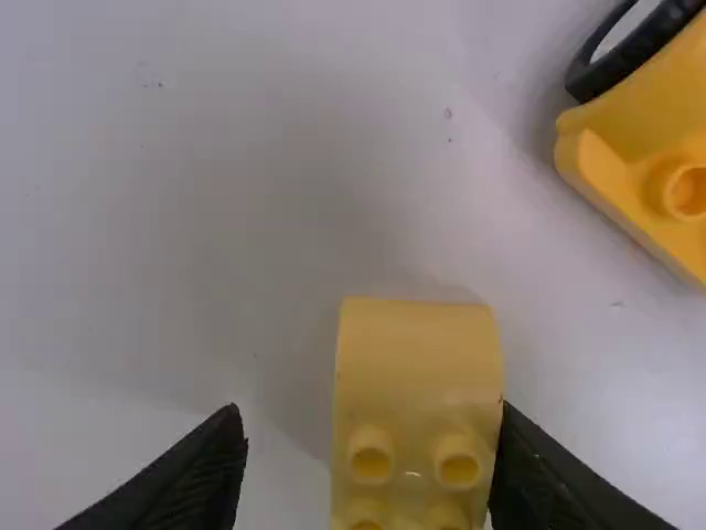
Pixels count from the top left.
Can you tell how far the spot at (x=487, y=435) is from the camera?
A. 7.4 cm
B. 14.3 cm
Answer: A
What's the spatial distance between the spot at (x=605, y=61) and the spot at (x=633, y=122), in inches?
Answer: 0.5 in.
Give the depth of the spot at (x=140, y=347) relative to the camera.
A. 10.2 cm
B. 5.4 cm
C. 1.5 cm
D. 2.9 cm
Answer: A
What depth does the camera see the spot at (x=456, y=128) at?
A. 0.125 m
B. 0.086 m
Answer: B
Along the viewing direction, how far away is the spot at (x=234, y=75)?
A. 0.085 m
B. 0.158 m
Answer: A
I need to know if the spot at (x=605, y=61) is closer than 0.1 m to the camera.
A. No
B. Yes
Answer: B
